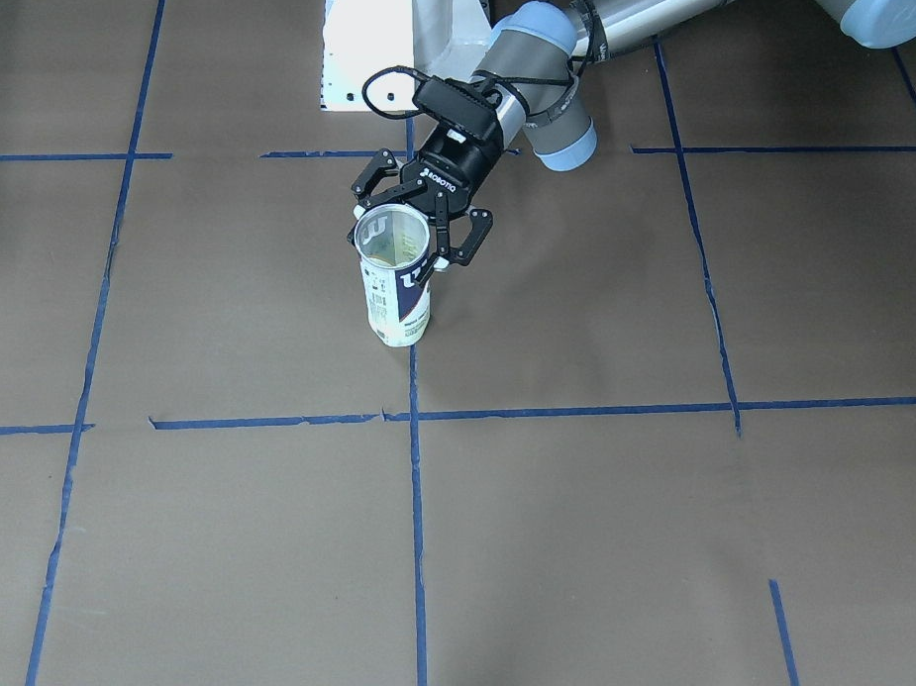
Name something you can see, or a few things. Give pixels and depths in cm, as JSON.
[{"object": "clear tennis ball can", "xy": [392, 240], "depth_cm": 76.4}]
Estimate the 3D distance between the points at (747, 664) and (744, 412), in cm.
28.8
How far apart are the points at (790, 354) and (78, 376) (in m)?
0.90
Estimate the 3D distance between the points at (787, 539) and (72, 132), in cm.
108.9
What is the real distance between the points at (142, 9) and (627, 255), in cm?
84.7
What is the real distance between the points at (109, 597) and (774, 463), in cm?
77.5
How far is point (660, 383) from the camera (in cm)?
86.2
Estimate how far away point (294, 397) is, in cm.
84.0
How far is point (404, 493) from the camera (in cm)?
79.7
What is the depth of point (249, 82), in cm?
103.0
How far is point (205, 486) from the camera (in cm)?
78.6
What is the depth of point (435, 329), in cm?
88.0
